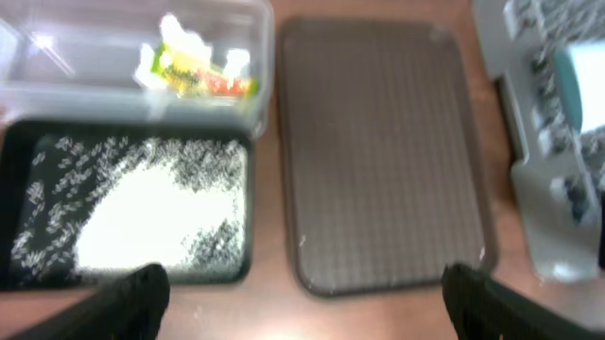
the black tray at (30, 132) offset from gripper (L/R) = left: 32 centimetres
the black tray at (30, 132) ahead of fingertips along the gripper's pointing direction = 27 centimetres
